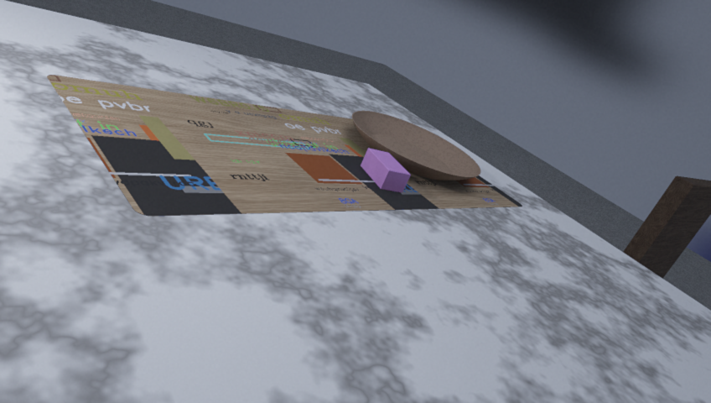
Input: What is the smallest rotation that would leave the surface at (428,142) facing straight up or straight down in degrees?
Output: 34°
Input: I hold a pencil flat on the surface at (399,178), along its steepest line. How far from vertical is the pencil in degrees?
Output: 0°
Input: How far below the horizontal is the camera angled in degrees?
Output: 22°
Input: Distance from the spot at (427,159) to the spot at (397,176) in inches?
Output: 8.1 in
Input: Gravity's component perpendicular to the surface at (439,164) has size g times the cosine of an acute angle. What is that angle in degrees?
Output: 2°
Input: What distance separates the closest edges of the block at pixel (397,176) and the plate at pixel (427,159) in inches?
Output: 0.5 in
